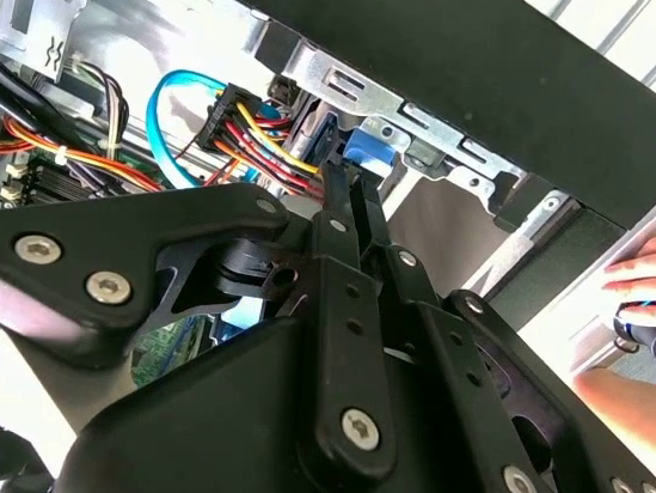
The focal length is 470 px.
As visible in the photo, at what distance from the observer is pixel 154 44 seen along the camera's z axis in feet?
0.931

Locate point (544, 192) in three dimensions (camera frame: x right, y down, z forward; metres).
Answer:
(0.069, -0.018, 0.153)

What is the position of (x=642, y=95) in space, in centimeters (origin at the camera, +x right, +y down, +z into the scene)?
(8.7, -4.2, 13.1)

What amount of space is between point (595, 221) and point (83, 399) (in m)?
0.152

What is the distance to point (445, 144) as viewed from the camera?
145 mm

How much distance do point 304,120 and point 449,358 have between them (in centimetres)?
11.3

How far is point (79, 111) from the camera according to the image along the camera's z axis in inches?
11.71

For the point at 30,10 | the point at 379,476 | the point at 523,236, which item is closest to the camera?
the point at 379,476

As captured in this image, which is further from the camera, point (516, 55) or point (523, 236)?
point (523, 236)

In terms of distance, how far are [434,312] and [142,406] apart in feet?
0.205

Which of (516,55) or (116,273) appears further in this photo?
(516,55)

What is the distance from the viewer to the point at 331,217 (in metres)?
0.123

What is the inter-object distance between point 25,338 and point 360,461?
5.1 cm

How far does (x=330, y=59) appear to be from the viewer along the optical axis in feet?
0.425

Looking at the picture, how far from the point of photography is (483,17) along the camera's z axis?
120mm

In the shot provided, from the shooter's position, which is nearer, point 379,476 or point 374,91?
point 379,476

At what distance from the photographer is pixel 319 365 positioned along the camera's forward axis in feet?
0.243

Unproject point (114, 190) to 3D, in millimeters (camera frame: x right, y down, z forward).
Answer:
(-119, -31, 256)

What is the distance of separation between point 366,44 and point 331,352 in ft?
0.280

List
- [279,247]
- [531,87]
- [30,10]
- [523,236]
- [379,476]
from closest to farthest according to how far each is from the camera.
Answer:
[379,476]
[279,247]
[531,87]
[523,236]
[30,10]

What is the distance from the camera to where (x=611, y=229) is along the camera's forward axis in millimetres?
155

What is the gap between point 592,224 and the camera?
0.154 m

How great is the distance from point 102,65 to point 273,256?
25.4 centimetres
